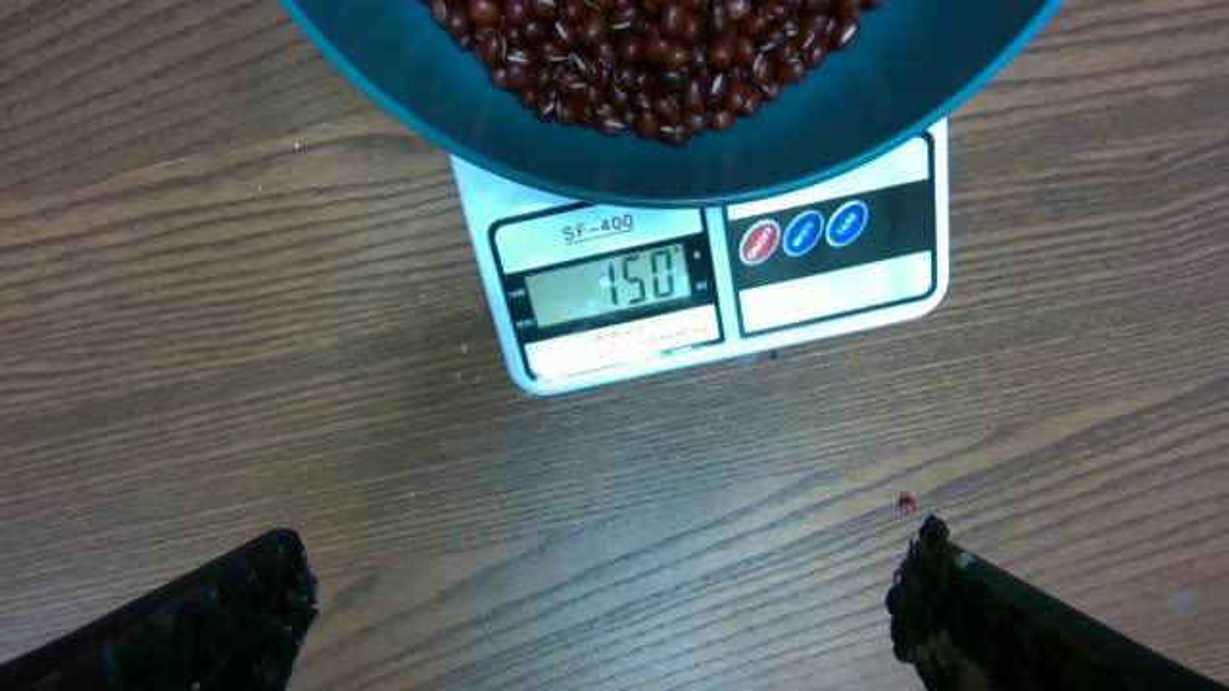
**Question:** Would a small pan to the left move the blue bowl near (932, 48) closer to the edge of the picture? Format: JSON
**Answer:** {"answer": "yes"}

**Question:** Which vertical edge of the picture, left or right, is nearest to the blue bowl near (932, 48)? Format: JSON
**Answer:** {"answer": "right"}

